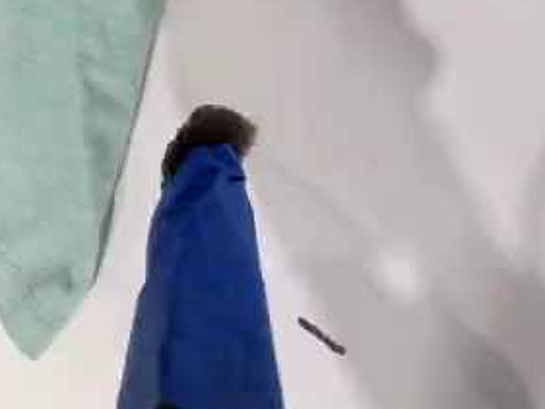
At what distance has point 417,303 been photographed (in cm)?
25.0

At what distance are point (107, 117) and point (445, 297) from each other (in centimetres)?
10.3

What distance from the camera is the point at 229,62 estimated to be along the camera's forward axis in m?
0.247

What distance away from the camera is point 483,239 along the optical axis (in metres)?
0.238

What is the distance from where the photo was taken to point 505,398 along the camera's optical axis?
0.818 feet

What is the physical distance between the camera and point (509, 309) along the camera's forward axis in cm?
24.1

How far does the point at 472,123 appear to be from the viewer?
0.755 feet

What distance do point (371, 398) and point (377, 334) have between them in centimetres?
2.0

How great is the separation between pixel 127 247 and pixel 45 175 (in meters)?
0.033

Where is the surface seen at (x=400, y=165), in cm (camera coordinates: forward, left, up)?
(23.9, -3.1, 1.0)

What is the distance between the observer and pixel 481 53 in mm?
224

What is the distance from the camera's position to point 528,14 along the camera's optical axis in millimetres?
218

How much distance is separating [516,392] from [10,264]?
0.155m

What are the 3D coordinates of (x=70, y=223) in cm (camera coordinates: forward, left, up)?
(28.2, 6.1, -0.6)

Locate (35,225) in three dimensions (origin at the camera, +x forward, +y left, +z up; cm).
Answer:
(28.8, 7.3, -0.7)

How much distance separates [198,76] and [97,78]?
3.1 cm

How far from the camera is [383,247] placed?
0.248 m
